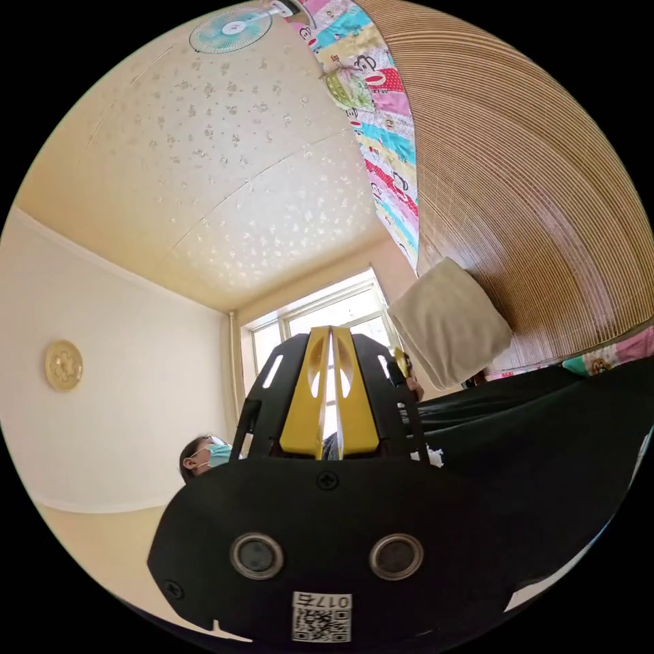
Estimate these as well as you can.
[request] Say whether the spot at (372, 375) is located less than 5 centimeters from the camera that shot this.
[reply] Nope.
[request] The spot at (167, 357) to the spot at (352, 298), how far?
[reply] 225 centimeters.
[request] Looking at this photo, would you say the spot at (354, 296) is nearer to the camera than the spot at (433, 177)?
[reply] Nope.
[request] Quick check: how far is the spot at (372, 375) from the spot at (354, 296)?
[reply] 208 centimeters.
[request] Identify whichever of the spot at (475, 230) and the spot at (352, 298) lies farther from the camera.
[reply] The spot at (352, 298).
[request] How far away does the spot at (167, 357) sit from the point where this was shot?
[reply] 175 centimeters.
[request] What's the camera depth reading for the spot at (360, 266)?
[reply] 190 centimeters.
